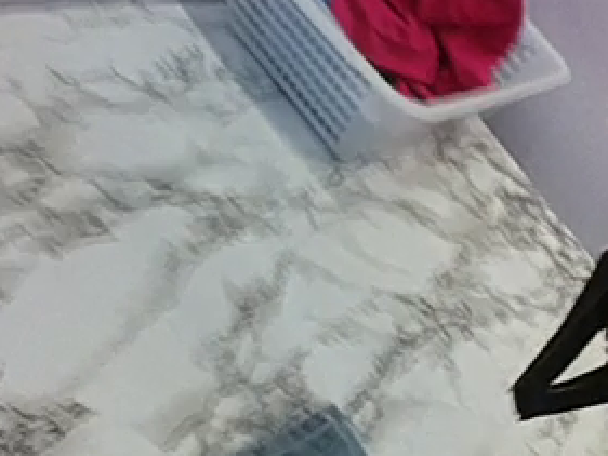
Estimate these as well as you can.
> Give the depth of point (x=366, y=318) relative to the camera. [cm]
Roughly 52.4 centimeters.
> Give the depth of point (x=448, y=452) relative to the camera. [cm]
Roughly 48.5 centimeters.
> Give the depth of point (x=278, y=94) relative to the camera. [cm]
Roughly 63.3 centimeters.
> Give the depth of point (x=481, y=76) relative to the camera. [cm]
Roughly 64.3 centimeters.
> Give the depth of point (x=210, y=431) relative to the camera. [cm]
Roughly 40.8 centimeters.
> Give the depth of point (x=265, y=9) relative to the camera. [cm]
Roughly 59.6 centimeters.
